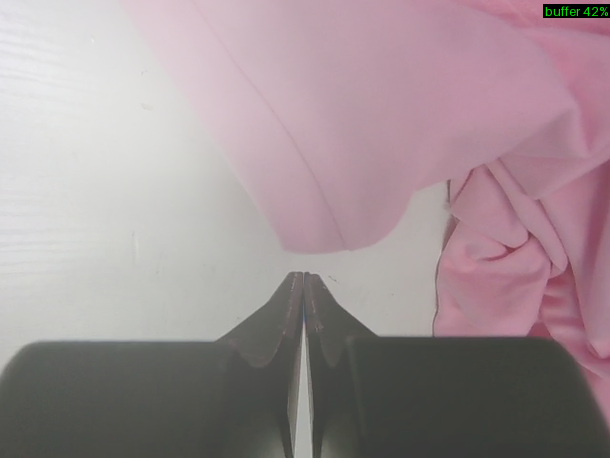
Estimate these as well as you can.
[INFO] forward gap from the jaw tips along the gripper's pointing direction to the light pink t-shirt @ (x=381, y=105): 20 millimetres
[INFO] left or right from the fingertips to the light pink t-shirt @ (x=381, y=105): Right
